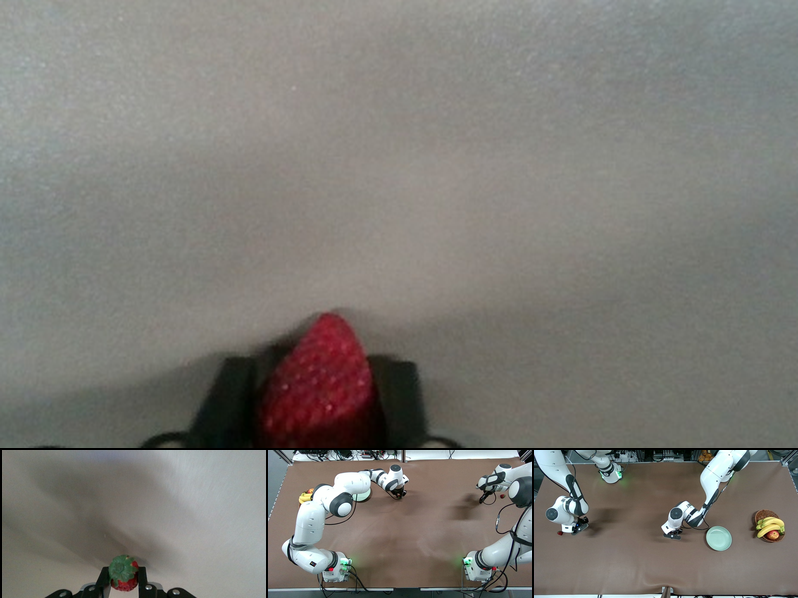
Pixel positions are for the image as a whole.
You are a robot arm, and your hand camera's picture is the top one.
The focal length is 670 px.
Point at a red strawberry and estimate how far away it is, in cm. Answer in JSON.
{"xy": [314, 402], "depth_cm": 13.9}
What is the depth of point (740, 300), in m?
0.16
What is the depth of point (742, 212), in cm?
15.7
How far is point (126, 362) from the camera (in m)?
0.16
